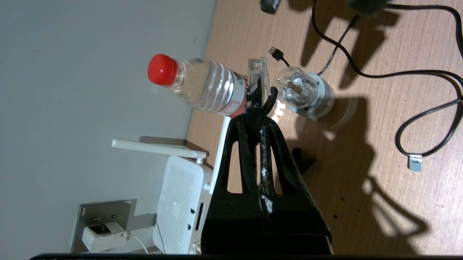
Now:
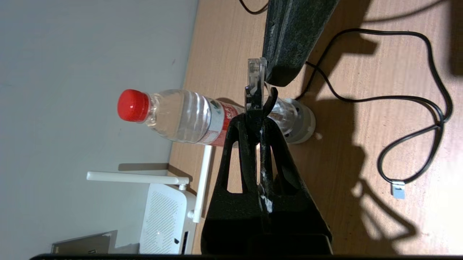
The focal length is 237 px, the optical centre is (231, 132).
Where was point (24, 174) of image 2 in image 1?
[56, 139]
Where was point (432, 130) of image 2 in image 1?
[455, 105]
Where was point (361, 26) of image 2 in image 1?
[386, 2]
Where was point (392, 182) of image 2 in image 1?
[409, 156]
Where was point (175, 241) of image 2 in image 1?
[192, 211]
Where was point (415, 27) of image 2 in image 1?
[444, 1]
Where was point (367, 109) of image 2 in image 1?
[388, 85]
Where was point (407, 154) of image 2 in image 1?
[427, 128]
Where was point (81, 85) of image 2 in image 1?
[108, 57]
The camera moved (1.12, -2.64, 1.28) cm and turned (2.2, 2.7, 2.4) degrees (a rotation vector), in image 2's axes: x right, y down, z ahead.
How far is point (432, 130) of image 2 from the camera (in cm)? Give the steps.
In image 1: (455, 105)
Lens distortion: small
Corrected for the turn = (455, 105) rotated by (-2.2, -2.7, -2.4) degrees = (433, 106)
Shift in y = 106 - 130 = -24 px
Pixels from centre = 106 - 132 = -26 px
Depth = (focal length * move down - pixels from centre * move ahead) / shift = (237 * (-2.64) - (-26) * 1.28) / (-24) = (-625.68 - (-33.28)) / (-24) = -592.4 / (-24) = 24.7 cm
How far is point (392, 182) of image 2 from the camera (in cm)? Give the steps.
In image 1: (409, 156)
Lens distortion: small
Corrected for the turn = (409, 156) rotated by (-2.2, -2.7, -2.4) degrees = (394, 157)
Shift in y = 157 - 182 = -25 px
Pixels from centre = 157 - 132 = 25 px
Depth = (focal length * move down - pixels from centre * move ahead) / shift = (237 * (-2.64) - 25 * 1.28) / (-25) = (-625.68 - 32) / (-25) = -657.68 / (-25) = 26.3 cm
